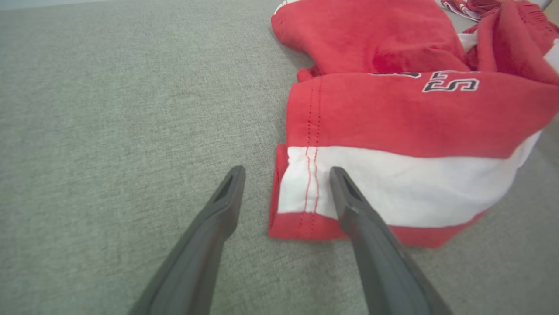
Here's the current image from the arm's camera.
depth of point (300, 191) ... 0.10 meters
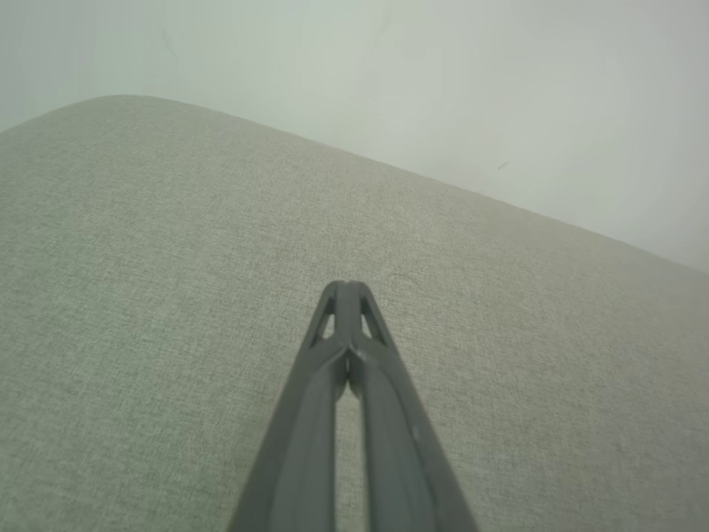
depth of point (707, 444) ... 0.24 meters
